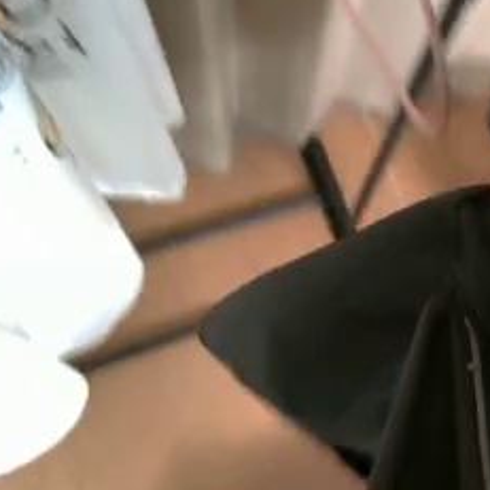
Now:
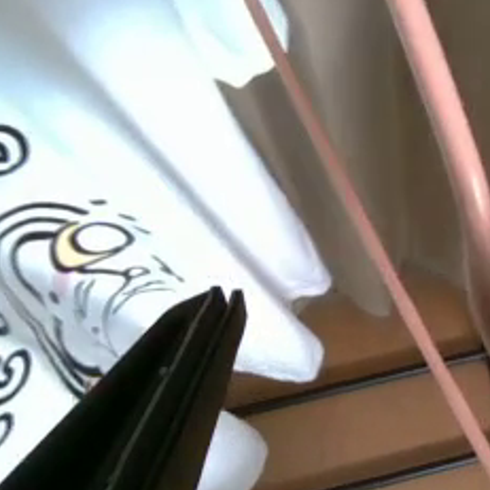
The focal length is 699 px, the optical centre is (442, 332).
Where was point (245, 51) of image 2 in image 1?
out of view
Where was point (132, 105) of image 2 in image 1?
out of view
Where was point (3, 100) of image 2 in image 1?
out of view
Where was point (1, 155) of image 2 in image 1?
out of view
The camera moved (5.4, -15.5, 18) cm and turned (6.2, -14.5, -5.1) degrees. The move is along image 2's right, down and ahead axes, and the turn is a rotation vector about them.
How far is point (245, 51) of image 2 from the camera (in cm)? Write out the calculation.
Match in image 1: out of view, so can't triangulate
Depth ~ 43.8 cm
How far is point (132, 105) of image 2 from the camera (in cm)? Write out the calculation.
Match in image 1: out of view, so can't triangulate
Depth ~ 35.7 cm
